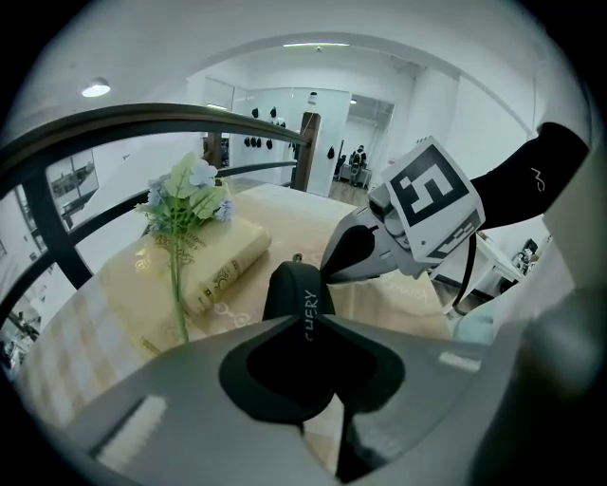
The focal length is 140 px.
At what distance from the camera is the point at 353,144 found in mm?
3842

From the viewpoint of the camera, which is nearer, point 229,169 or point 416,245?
point 416,245

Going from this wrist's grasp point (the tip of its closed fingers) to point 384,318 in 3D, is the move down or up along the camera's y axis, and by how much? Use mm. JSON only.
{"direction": "down", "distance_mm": 49}

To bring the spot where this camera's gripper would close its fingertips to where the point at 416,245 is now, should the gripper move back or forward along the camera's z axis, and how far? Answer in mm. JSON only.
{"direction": "back", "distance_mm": 20}

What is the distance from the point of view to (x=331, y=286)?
20.7cm

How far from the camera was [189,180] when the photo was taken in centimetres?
14.2

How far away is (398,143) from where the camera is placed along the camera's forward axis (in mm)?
1974

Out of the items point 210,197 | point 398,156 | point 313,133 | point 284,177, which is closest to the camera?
point 210,197

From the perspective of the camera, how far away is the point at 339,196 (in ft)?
11.410

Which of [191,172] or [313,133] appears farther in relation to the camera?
[313,133]

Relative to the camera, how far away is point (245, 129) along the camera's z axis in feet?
1.517

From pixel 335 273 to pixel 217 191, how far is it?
20.6cm

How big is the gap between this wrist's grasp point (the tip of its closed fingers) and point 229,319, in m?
0.104

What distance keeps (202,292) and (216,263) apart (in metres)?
0.038

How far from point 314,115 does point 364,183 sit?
411.2 cm

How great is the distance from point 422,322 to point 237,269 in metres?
0.280

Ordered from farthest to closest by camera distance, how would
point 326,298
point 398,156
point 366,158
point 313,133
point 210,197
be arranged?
1. point 366,158
2. point 398,156
3. point 313,133
4. point 210,197
5. point 326,298

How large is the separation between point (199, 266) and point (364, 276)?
0.611ft

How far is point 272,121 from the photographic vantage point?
270.1 centimetres

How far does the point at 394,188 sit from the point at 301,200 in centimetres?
39.3

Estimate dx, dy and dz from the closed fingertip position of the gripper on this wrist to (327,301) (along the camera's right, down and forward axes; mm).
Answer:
(13, -1, 16)

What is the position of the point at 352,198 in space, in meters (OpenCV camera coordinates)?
(1.241, -1.214, 3.529)

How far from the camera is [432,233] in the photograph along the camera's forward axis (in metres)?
0.080

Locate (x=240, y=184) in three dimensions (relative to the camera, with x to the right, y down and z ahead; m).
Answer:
(-1.518, -1.434, 3.056)

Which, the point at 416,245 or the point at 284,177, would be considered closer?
the point at 416,245

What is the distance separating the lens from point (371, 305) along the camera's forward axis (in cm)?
18.8

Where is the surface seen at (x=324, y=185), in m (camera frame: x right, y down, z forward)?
(0.477, -1.424, 3.235)
